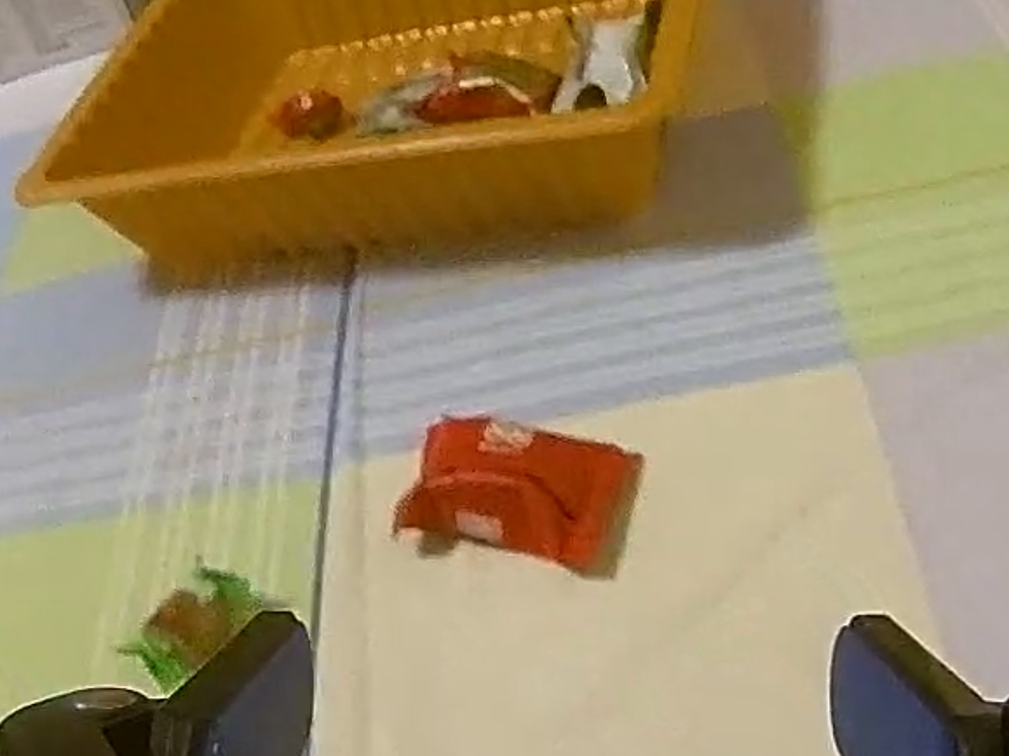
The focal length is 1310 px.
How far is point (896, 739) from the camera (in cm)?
10.6
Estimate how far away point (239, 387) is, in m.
0.472
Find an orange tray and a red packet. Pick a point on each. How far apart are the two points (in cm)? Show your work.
Orange tray: at (154, 28), depth ~ 57.6 cm
Red packet: at (513, 492), depth ~ 37.2 cm
Gap in the image plane ~ 25.7 cm
Depth gap = 57.6 - 37.2 = 20.4 cm
Straight-line distance = sqrt(gap in the image plane**2 + depth gap**2) = sqrt(25.7**2 + 20.4**2) = 32.8 cm
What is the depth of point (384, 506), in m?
0.408
